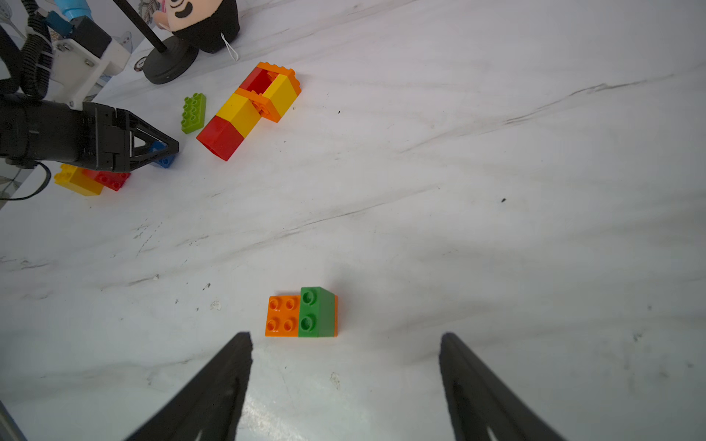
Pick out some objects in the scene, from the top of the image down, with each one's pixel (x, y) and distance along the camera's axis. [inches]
1. plush toy: [206, 25], 15.5 in
2. black round stand: [159, 67], 17.8 in
3. red toy brick: [257, 82], 13.4 in
4. yellow toy brick: [281, 92], 12.6 in
5. yellow toy brick: [239, 110], 12.5 in
6. orange toy brick: [267, 110], 13.0 in
7. green toy brick: [193, 115], 14.5 in
8. red toy brick: [219, 136], 12.2 in
9. green toy brick: [318, 312], 6.9 in
10. orange toy brick: [283, 315], 8.6 in

